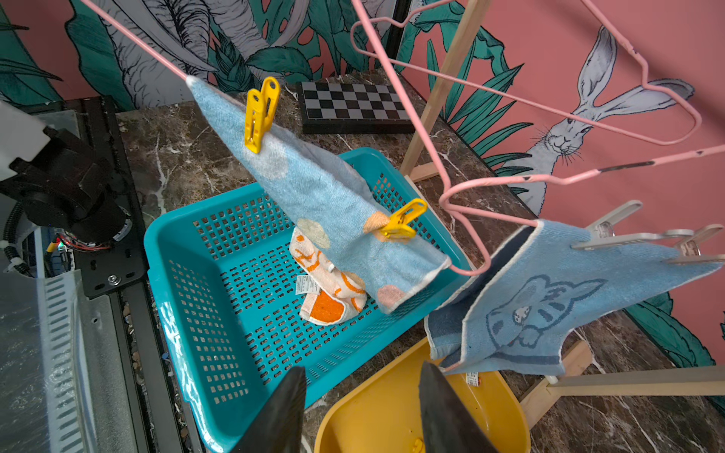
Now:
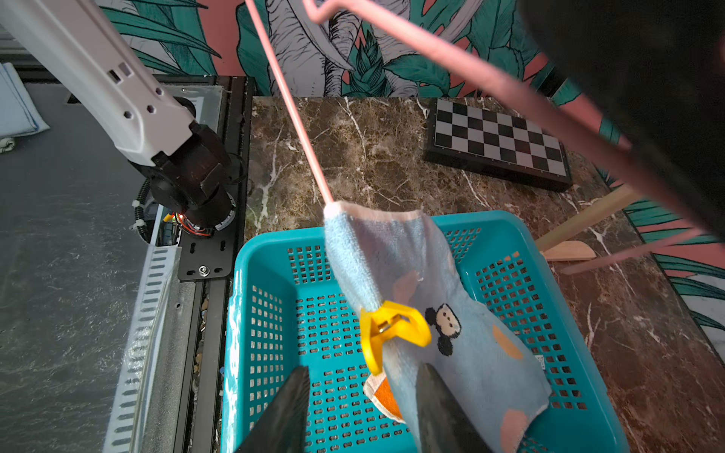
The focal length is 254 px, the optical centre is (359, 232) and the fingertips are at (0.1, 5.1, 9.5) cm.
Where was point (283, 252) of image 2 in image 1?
[191, 226]
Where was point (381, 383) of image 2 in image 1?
[314, 305]
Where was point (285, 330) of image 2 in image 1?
[216, 299]
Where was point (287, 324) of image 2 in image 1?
[216, 294]
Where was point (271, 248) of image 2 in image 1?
[179, 224]
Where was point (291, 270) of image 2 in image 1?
[205, 245]
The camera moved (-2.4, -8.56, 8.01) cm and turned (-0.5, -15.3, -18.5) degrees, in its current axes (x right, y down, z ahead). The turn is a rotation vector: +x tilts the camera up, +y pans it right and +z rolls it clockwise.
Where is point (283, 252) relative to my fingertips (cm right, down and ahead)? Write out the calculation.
Match in image 1: (191, 226)
Lens distortion: small
Without the rotation = (191, 226) rotated by (0.5, 15.3, 18.5) degrees = (284, 188)
Disparity in y = 188 - 252 = -64 px
Pixels from centre = 188 - 232 = -44 px
Depth = (focal length * move down - pixels from centre * move ahead) / disparity = (254 * (-8.56) - (-44) * 8.01) / (-64) = (-2174.24 - (-352.44)) / (-64) = -1821.8 / (-64) = 28.5 cm
Right of the camera: about -8.5 cm
Down from the camera: about 2.0 cm
Offset = (right, down, depth) - fingertips = (-8.5, 2.0, 28.5) - (0.1, 5.1, 9.5) = (-8.6, -3.1, 19.0) cm
Between the fingers? no
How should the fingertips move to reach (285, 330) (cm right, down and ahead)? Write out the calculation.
Match in image 1: (216, 299)
Lens distortion: small
Without the rotation = (216, 299) rotated by (0.5, 15.3, 18.5) degrees = (283, 256)
Disparity in y = 256 - 330 = -74 px
Pixels from centre = 256 - 232 = 24 px
Depth = (focal length * move down - pixels from centre * move ahead) / disparity = (254 * (-8.56) - 24 * 8.01) / (-74) = (-2174.24 - 192.24) / (-74) = -2366.48 / (-74) = 32.0 cm
Right of the camera: about -9.2 cm
Down from the camera: about 11.5 cm
Offset = (right, down, depth) - fingertips = (-9.2, 11.5, 32.0) - (0.1, 5.1, 9.5) = (-9.3, 6.4, 22.5) cm
Between the fingers? no
